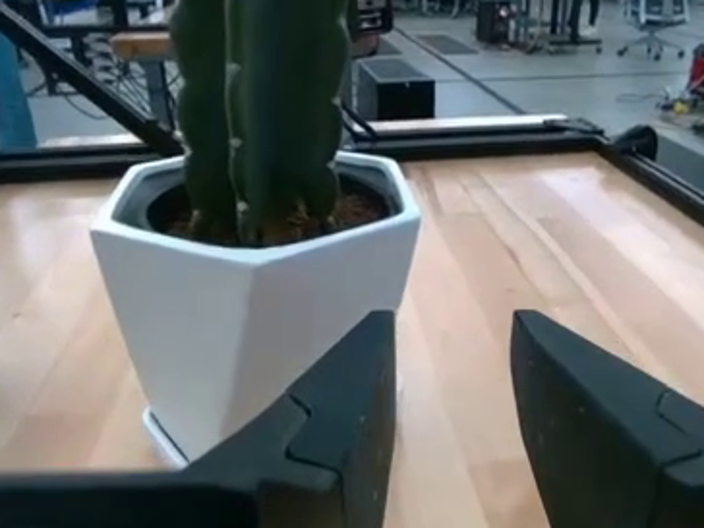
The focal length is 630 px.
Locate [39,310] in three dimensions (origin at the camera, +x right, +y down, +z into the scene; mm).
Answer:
(-222, 33, 467)

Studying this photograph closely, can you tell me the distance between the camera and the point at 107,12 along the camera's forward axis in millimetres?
2192

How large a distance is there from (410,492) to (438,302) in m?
0.177

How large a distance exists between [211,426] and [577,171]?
0.561 m

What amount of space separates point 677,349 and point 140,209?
331 millimetres

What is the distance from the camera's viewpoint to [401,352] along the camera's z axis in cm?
40.3

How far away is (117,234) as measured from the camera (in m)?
0.239

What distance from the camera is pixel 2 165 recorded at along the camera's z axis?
728 millimetres

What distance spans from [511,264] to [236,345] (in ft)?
1.055

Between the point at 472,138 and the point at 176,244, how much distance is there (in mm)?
600

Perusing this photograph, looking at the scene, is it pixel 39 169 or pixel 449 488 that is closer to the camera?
pixel 449 488

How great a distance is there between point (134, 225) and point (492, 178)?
49.6cm

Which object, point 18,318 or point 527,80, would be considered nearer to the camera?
point 18,318

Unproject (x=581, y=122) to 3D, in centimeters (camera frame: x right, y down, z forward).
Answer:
(30.6, -18.8, 80.2)

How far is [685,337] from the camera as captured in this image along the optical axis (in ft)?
1.308

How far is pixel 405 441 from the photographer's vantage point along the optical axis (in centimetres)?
33.2

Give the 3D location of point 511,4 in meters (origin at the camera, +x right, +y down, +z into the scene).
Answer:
(1.385, -2.240, 5.199)

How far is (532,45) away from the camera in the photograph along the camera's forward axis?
5.292 m

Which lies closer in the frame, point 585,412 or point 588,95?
point 585,412

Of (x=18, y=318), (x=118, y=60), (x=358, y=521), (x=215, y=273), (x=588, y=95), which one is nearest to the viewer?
(x=358, y=521)

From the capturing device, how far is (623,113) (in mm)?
3847

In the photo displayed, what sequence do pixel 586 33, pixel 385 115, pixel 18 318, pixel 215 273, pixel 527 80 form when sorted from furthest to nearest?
pixel 586 33 → pixel 527 80 → pixel 385 115 → pixel 18 318 → pixel 215 273

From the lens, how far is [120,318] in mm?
272
